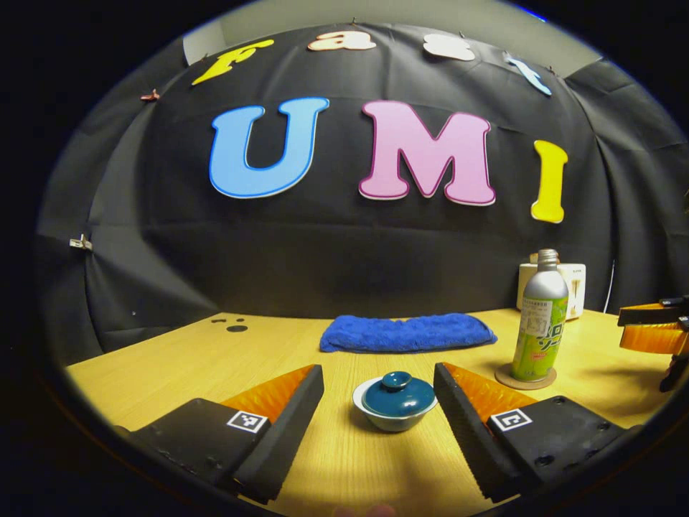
So how far away from us is the folded blue towel near (406,332) in this picture? Round it.
0.39 meters
Please tell me the depth of pixel (494,119) as seen from the camera. Round it.
0.47 meters
I'd like the distance from the camera to the bottle near (540,323). Round it.
0.18 meters
From where the camera stands, is pixel (331,434) or the wooden table near (205,359) closer?
Pixel (331,434)
